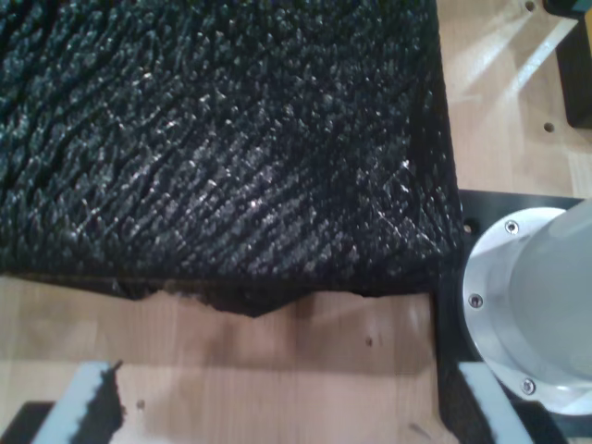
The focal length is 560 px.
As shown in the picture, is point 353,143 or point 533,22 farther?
point 533,22

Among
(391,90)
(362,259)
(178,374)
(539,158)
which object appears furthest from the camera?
(539,158)

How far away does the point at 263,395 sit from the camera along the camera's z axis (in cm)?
31.3

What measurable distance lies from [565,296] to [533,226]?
4.01 inches

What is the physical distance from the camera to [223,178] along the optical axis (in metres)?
0.247

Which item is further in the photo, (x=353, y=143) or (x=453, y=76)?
(x=453, y=76)

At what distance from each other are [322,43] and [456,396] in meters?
0.208

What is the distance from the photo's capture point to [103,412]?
115 mm

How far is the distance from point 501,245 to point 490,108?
10.1 centimetres

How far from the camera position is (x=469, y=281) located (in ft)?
1.096

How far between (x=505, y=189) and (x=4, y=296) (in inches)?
12.12

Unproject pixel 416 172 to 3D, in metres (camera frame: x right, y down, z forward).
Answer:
(0.055, -0.025, 0.262)

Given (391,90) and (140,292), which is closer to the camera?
(391,90)

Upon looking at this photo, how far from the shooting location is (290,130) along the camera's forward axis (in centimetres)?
26.0

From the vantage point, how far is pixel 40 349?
305mm

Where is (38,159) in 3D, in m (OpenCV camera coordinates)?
(-0.108, -0.028, 0.237)

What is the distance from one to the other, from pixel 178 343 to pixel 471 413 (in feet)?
0.754

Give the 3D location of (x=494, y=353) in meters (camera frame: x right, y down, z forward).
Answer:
(0.111, 0.072, 0.320)

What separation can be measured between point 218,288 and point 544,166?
9.36 inches

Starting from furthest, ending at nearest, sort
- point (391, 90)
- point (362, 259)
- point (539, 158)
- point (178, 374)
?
point (539, 158) → point (178, 374) → point (391, 90) → point (362, 259)

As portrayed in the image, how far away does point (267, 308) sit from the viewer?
0.295 m

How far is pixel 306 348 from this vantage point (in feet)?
1.061

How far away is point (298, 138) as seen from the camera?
0.851 feet
